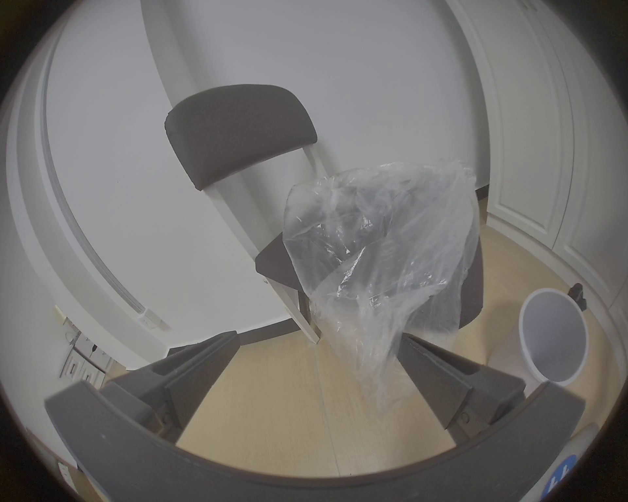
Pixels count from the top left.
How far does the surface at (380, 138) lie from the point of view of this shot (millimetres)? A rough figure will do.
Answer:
Approx. 590 millimeters.
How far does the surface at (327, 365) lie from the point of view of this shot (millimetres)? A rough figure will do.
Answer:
Approx. 508 millimeters.
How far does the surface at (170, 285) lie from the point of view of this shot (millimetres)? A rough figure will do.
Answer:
Approx. 471 millimeters.
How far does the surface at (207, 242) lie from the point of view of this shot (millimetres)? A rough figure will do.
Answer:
Approx. 422 millimeters.
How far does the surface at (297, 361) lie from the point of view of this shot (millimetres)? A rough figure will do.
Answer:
Approx. 555 millimeters.
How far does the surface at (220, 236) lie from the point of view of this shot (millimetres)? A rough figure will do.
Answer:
Approx. 418 millimeters.
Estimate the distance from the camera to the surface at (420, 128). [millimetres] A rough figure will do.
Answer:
Approx. 574 millimeters.
